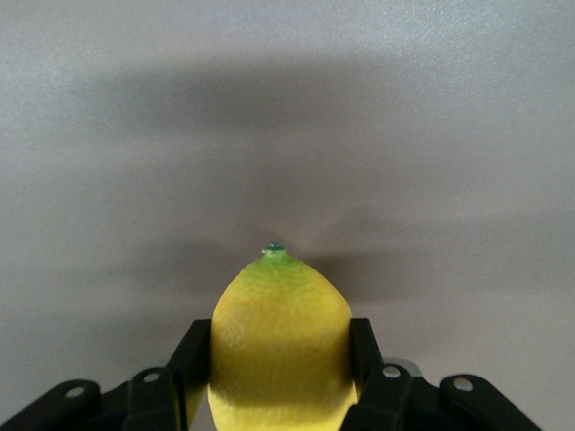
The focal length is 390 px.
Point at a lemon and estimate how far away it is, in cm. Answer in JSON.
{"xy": [281, 377], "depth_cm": 13.0}
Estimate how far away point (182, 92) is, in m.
0.17
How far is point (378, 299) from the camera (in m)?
0.19
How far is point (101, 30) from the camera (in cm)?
16.5
